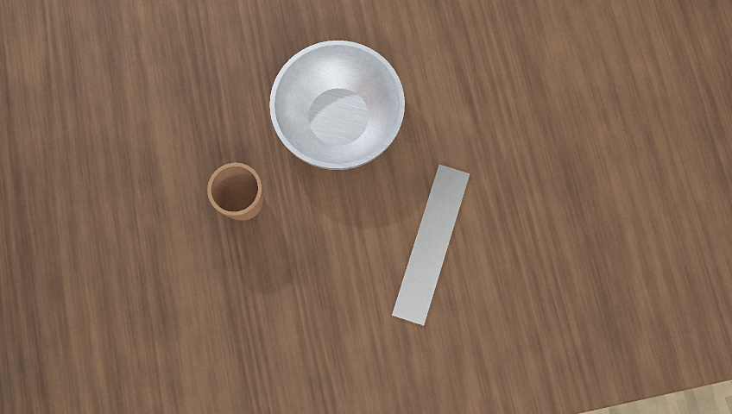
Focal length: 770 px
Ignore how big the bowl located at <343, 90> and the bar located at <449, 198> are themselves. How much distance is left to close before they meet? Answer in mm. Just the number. 59
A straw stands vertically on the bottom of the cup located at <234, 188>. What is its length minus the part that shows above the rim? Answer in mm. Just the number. 46
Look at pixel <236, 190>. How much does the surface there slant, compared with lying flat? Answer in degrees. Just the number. 0
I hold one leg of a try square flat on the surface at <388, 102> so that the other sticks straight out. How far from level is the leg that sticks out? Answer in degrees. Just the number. 43
